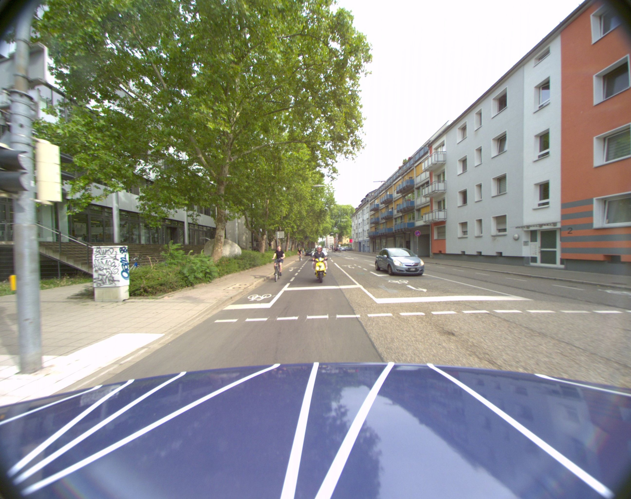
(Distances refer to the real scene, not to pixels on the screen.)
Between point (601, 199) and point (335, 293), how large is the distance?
492 inches

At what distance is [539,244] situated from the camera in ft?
42.5

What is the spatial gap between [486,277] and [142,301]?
1488 cm

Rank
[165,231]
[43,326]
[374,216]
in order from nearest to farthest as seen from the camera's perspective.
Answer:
[43,326] < [165,231] < [374,216]

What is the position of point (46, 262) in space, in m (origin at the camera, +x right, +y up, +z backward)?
(-14.15, -0.57, -11.61)

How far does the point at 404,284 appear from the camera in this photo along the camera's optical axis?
950cm

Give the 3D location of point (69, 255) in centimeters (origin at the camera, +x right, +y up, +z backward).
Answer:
(-1228, -19, -1102)

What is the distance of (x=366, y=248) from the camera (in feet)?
188

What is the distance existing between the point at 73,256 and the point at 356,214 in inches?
2594

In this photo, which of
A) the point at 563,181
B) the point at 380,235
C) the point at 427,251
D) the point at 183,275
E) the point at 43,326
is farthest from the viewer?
the point at 380,235

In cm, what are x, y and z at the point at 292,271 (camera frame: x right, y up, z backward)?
(-183, -145, -1684)

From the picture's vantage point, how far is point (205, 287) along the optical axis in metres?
9.43

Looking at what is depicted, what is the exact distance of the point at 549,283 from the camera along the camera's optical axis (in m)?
9.42

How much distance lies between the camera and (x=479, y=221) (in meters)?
17.4

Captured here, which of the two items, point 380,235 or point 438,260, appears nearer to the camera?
point 438,260

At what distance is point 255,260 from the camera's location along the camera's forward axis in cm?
1671

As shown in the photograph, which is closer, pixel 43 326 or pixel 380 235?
pixel 43 326

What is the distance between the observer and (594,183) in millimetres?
9979

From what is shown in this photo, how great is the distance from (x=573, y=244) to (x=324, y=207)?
34188 millimetres

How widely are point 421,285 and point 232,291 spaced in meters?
7.65

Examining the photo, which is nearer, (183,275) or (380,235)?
(183,275)

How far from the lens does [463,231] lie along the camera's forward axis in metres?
19.5

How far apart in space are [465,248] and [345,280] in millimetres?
13449
